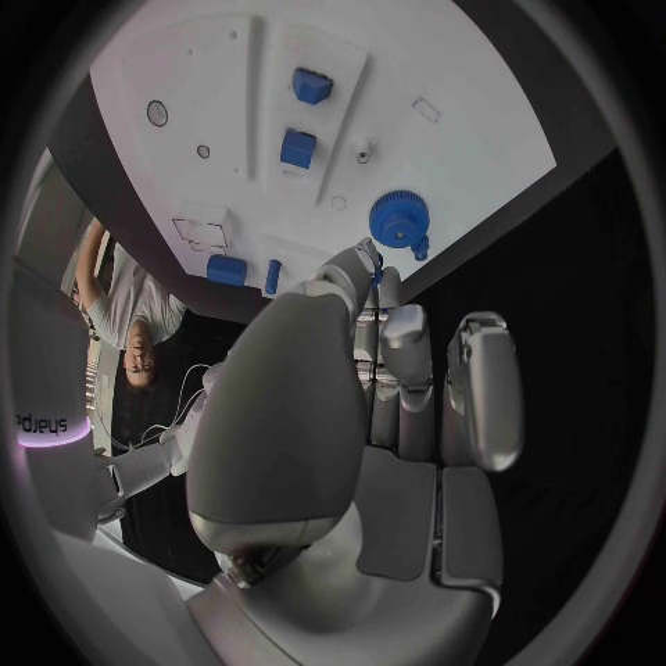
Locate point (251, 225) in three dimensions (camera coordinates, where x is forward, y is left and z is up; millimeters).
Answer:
(194, 96, 101)

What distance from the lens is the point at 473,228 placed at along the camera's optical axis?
0.490 ft

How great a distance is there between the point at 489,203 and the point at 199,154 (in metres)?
0.25

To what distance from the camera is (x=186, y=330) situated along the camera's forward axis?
1.14 metres

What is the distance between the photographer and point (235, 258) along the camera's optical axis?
0.836ft

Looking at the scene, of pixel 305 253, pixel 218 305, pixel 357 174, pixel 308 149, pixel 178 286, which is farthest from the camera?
pixel 218 305

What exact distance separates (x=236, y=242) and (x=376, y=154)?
19.5 centimetres

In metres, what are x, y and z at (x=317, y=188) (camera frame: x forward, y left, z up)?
(0.141, 0.014, 0.099)

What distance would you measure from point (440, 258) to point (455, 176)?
0.321 feet

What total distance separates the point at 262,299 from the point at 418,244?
339 mm

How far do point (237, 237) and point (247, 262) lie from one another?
5.2 centimetres

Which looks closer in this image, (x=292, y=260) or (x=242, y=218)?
(x=242, y=218)

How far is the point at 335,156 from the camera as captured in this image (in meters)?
0.12

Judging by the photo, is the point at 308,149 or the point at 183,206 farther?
the point at 183,206

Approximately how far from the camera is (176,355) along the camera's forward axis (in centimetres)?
107.1

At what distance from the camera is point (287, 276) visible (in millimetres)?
276

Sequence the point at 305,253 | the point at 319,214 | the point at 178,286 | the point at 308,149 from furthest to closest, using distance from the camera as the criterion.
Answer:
the point at 178,286, the point at 305,253, the point at 319,214, the point at 308,149

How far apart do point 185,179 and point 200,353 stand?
1361 millimetres

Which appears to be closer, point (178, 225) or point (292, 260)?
point (178, 225)

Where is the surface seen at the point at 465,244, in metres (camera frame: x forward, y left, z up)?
(0.171, -0.148, 0.079)

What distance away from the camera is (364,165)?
0.409ft

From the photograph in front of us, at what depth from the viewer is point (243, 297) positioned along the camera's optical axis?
16.20 inches

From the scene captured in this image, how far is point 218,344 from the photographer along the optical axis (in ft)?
4.08
